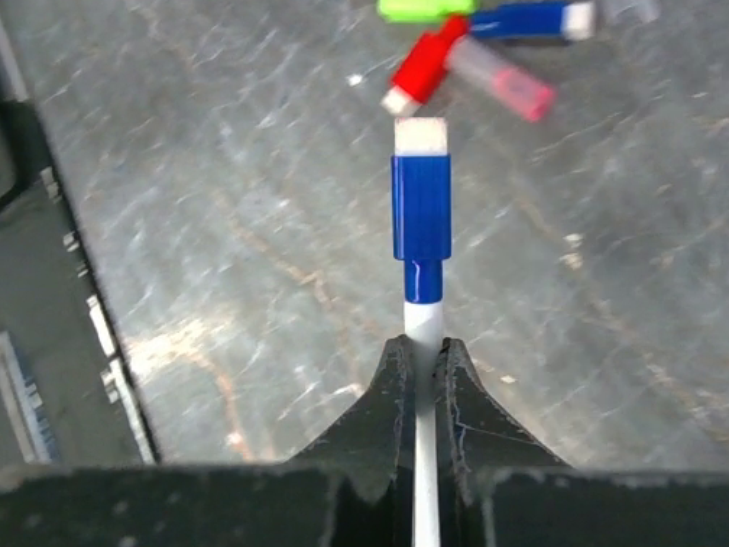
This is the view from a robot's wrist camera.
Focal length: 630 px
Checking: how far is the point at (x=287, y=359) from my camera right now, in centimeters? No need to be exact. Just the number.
27
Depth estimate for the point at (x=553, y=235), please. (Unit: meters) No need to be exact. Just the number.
0.22
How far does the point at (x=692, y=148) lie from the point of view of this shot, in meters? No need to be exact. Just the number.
0.19
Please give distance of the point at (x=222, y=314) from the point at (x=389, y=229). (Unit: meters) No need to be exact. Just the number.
0.09
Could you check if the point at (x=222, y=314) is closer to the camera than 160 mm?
no
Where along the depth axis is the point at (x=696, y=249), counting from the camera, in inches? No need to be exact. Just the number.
8
